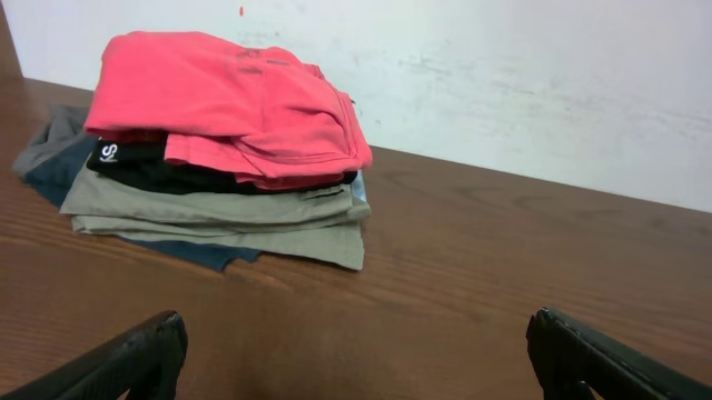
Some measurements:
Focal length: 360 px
**Depth to the wall near (502, 77), please.
A) 1739mm
B) 540mm
C) 969mm
D) 3123mm**
B

**am i right that the surface at (536, 355) is further from camera than the surface at (671, 126)
A) No
B) Yes**
A

**is the surface at (619, 150) more distant from the lens than the surface at (575, 376)
A) Yes
B) No**
A

**Which of the surface at (284, 70) or the surface at (505, 153) is the shorter distance from the camera?
A) the surface at (505, 153)
B) the surface at (284, 70)**
B

